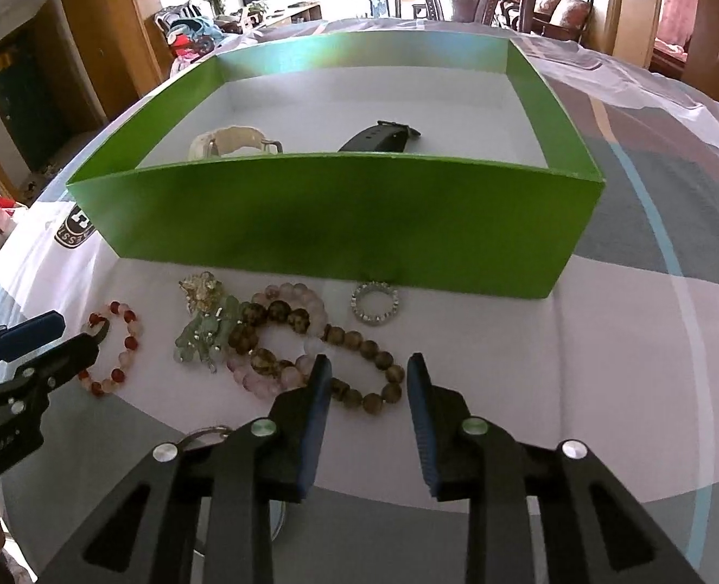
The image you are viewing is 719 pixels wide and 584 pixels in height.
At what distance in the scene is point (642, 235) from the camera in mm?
162

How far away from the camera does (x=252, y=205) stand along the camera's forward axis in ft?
0.427

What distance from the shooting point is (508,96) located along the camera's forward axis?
0.696 ft

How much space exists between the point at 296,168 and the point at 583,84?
0.437 m

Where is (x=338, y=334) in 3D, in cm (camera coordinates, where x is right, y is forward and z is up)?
(-0.9, 14.7, -1.9)

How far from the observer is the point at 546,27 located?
60.00 inches

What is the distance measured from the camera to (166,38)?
6.296ft

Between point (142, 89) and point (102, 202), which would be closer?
point (102, 202)

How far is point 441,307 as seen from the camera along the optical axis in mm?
153

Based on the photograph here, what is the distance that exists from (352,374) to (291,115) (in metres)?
0.246

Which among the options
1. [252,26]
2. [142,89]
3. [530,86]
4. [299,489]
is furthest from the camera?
[252,26]

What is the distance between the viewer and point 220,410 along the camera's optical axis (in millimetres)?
135

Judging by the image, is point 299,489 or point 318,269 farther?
point 318,269

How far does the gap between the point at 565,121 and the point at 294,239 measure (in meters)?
0.134

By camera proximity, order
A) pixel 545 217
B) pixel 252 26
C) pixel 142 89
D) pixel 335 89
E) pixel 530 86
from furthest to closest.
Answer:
pixel 252 26 → pixel 142 89 → pixel 335 89 → pixel 530 86 → pixel 545 217

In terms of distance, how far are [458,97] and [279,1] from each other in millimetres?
4666

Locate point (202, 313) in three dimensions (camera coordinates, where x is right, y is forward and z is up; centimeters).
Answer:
(-8.1, 15.9, -1.1)

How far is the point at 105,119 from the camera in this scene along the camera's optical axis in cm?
271.5

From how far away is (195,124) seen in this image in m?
0.251

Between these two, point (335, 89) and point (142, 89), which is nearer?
point (335, 89)

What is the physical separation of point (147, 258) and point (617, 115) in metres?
0.452

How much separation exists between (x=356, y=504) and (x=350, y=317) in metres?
0.083

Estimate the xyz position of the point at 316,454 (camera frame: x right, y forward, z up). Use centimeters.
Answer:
(-1.2, 8.1, -4.3)
